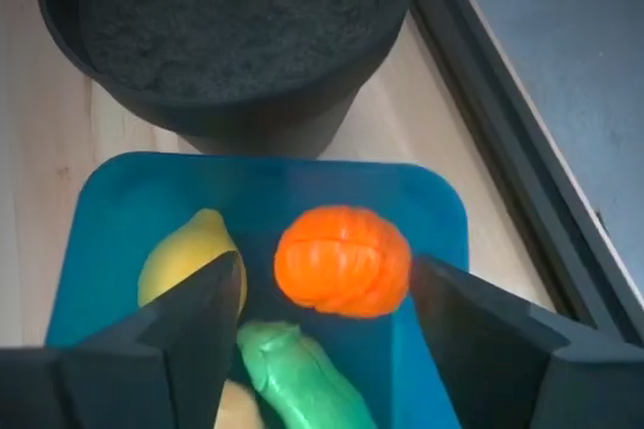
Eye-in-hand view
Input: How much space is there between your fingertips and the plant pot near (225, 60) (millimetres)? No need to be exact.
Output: That's about 72 millimetres.
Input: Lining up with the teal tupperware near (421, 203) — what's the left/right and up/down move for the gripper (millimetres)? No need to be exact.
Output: About 38 millimetres right and 11 millimetres up.
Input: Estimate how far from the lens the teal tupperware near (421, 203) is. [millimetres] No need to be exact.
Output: The depth is 134 millimetres.
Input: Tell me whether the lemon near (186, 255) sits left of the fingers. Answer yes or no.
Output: Yes
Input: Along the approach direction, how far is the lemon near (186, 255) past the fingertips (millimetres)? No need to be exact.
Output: About 37 millimetres.
